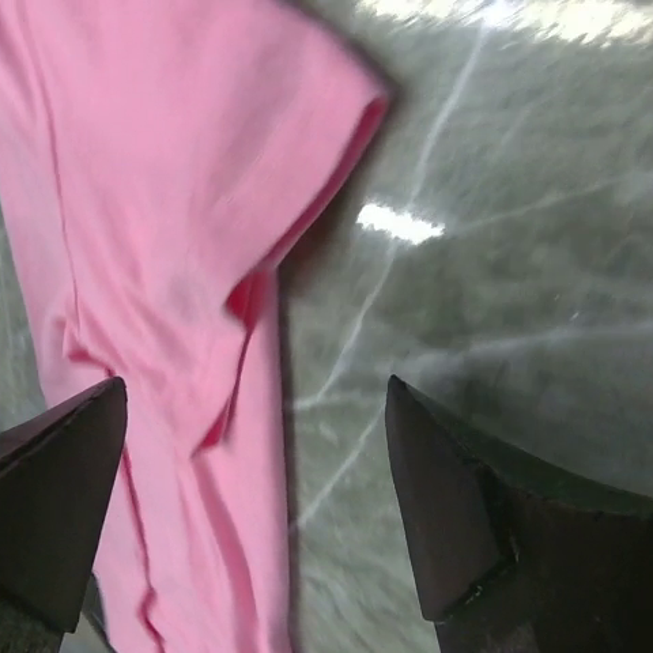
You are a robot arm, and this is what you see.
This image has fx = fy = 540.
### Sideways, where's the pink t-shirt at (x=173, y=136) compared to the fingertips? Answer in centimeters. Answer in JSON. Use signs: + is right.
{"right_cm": -2.9}

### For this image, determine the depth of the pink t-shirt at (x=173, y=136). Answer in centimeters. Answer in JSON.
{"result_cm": 17.8}

